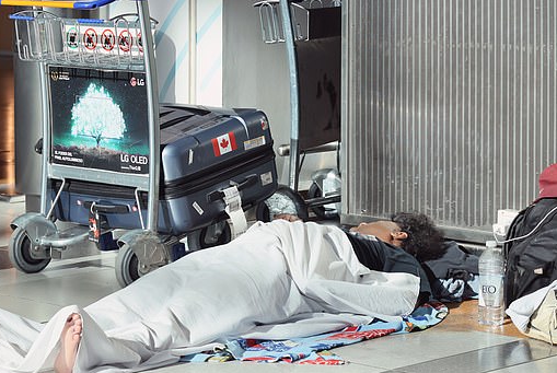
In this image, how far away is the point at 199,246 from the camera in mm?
6031

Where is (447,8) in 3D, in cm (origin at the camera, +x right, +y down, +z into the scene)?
(75, -79, 597)

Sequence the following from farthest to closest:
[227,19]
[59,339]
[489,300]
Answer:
[227,19], [489,300], [59,339]

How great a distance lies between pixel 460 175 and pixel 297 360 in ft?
6.13

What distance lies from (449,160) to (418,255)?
702mm

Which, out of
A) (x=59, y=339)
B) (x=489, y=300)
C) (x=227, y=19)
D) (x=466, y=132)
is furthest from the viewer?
(x=227, y=19)

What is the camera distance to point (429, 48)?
238 inches

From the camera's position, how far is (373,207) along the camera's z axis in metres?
6.37

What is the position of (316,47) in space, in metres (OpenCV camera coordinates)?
(0.20, -0.72, 6.95)

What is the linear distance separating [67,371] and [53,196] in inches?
82.5

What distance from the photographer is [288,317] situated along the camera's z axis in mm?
4827

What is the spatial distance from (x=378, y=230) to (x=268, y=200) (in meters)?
1.15

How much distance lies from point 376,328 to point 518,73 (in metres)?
1.51

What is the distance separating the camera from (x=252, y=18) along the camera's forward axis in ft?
24.5

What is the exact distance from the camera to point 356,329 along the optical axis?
4849mm

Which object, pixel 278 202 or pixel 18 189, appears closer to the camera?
pixel 278 202

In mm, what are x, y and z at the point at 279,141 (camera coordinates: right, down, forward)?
(6, -259, 7764)

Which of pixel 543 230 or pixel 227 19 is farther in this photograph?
pixel 227 19

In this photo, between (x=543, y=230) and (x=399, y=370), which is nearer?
(x=399, y=370)

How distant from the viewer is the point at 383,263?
5.26 meters

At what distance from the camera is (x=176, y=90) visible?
7.20 metres

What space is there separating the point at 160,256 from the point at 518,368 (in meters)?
1.81

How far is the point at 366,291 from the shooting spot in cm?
500
